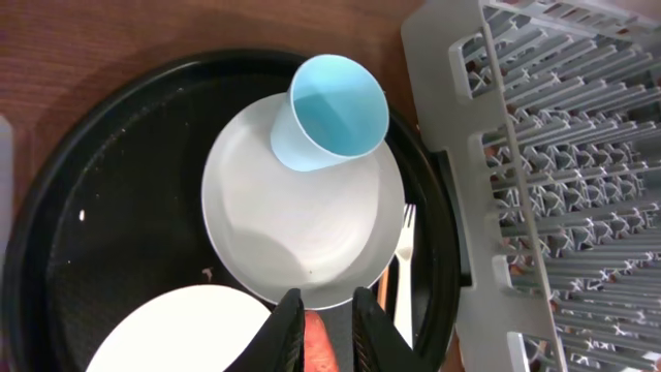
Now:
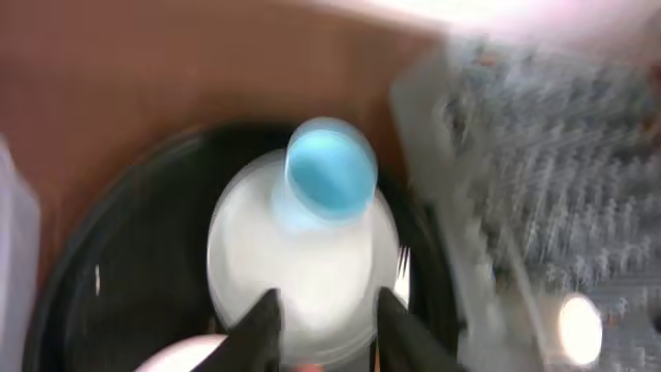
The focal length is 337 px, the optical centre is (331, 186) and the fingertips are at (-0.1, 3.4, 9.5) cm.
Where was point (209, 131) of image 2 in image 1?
[203, 56]
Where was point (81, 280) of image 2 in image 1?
[62, 211]
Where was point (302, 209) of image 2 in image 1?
[307, 145]
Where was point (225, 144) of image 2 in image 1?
[222, 72]
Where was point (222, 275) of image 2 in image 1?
[219, 221]
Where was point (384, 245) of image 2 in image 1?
[391, 193]
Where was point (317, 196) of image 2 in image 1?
[323, 133]
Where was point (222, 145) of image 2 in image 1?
[219, 73]
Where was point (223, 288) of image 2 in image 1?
[220, 230]
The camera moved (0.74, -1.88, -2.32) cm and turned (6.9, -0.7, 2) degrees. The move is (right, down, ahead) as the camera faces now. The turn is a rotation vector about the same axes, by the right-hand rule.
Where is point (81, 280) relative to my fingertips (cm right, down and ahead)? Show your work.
Same point in image 1: (62, 211)
Lens distortion: small
Corrected for the turn = (62, 211) rotated by (-6.9, 0.7, -2) degrees = (66, 261)
Disparity in y = 261 - 280 = -19 px
Pixels from centre = 261 - 186 = 75 px
Depth = (focal length * move down - pixels from centre * move ahead) / disparity = (337 * (-1.88) - 75 * (-2.32)) / (-19) = (-633.56 - (-174)) / (-19) = -459.56 / (-19) = 24.2 cm
Right of the camera ≈ -18.2 cm
Down from the camera ≈ 6.8 cm
From the fingertips = (right, down, depth) - fingertips = (-18.2, 6.8, 24.2) - (-0.1, 3.4, 9.5) = (-18.1, 3.4, 14.7) cm
Between the fingers? no
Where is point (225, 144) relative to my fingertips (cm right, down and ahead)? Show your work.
Same point in image 1: (222, 72)
Lens distortion: small
Corrected for the turn = (222, 72) rotated by (-6.9, 0.7, -2) degrees = (227, 120)
Disparity in y = 120 - 144 = -24 px
Pixels from centre = 120 - 186 = -66 px
Depth = (focal length * move down - pixels from centre * move ahead) / disparity = (337 * (-1.88) - (-66) * (-2.32)) / (-24) = (-633.56 - 153.12) / (-24) = -786.68 / (-24) = 32.8 cm
Right of the camera = (x - centre x) * depth / focal length = (225 - 331) * 32.8 / 337 = -10.3 cm
Down from the camera = (y - centre y) * depth / focal length = (144 - 186) * 32.8 / 337 = -4.1 cm
From the fingertips = (right, down, depth) - fingertips = (-10.3, -4.1, 32.8) - (-0.1, 3.4, 9.5) = (-10.2, -7.5, 23.3) cm
Between the fingers? no
